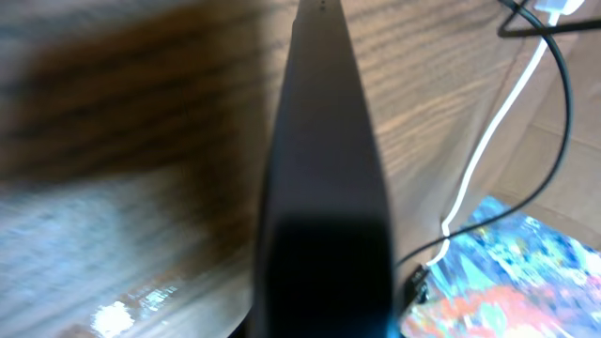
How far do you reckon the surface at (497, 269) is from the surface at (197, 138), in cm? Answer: 105.1
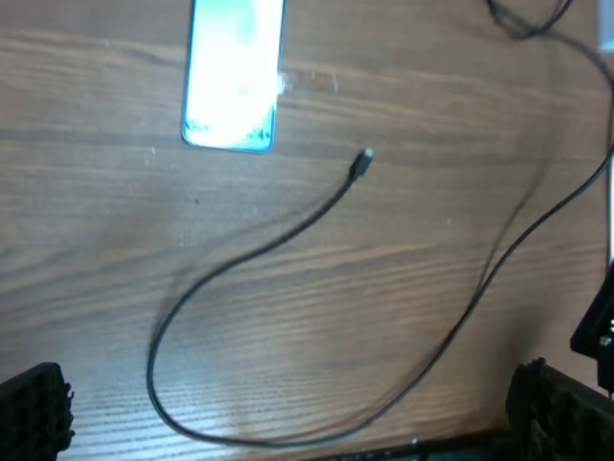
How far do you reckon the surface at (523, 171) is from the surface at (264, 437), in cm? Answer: 37.1
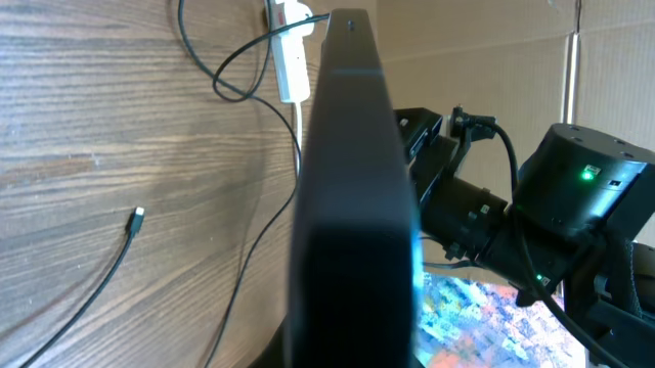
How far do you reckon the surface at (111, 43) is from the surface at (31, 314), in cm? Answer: 26.5
